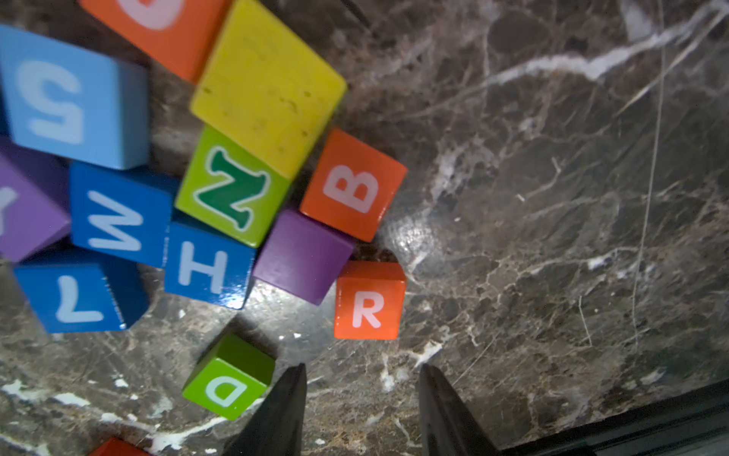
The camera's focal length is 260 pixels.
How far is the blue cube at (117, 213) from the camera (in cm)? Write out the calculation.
Physical span ≈ 3.0 cm
Endpoints: (111, 254), (125, 171)
Span in the image = √((125 − 111)² + (254 − 171)²) = 84 px
Depth = focal length × physical span / span in the image = 260 × 3.0 / 84 = 9.3 cm
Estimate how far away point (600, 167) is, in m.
0.115
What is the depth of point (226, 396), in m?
0.122
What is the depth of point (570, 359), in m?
0.159
